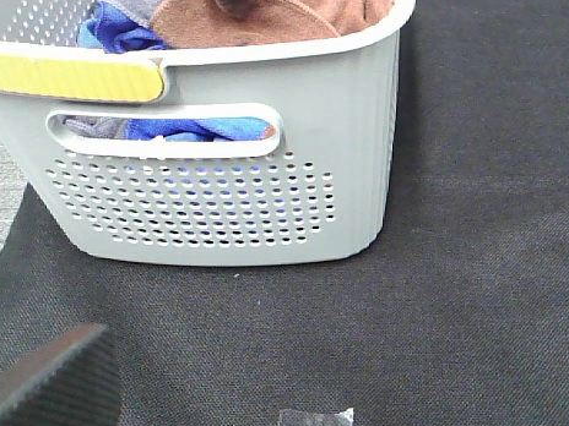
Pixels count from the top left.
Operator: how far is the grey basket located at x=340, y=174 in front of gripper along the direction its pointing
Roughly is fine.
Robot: around 24 cm
